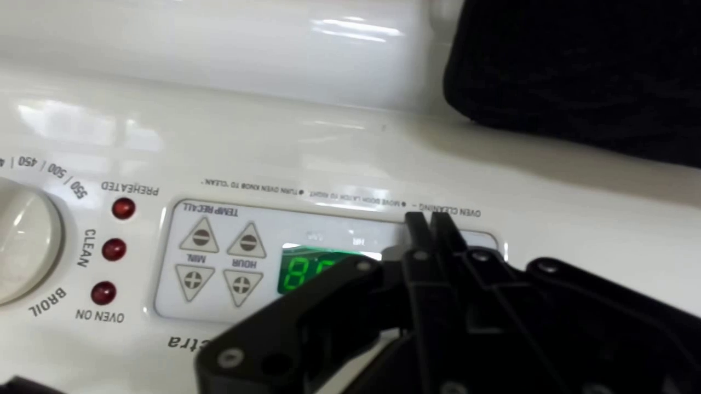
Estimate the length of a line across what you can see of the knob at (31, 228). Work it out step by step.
Actual span ≈ 4.0 cm
Opposite edges: (31, 188), (31, 290)
Apparent span = 290 - 188 = 102 px
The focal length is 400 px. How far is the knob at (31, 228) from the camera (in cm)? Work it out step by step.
Depth = focal length · actual span / apparent span = 400 · 4.0 / 102 = 15.7 cm
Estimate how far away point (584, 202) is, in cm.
18.9
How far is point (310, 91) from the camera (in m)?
0.275
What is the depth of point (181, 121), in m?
0.180
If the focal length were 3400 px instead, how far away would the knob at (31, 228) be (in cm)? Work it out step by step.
Depth = focal length · actual span / apparent span = 3400 · 4.0 / 102 = 133.3 cm
